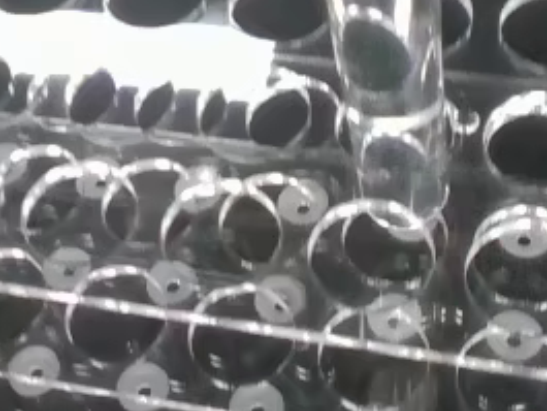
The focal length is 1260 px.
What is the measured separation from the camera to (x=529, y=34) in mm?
223

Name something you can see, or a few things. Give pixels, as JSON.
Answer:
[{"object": "clear test tube", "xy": [387, 79]}, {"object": "clear plastic rack", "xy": [29, 339]}]

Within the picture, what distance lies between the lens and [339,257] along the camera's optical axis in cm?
22.9

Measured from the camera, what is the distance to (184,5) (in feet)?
0.76

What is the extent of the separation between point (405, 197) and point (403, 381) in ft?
0.15

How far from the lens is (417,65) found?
0.19 meters

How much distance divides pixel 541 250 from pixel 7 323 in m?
0.11

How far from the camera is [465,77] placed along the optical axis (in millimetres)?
215

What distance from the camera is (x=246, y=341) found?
25.0cm

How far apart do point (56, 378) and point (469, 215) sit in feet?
0.31

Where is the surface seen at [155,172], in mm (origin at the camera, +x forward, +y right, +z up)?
(236, -22, 6)

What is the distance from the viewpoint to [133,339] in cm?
25.8

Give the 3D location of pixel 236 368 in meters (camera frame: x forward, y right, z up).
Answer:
(0.251, -0.007, -0.032)

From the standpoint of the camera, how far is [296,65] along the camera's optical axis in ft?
0.73
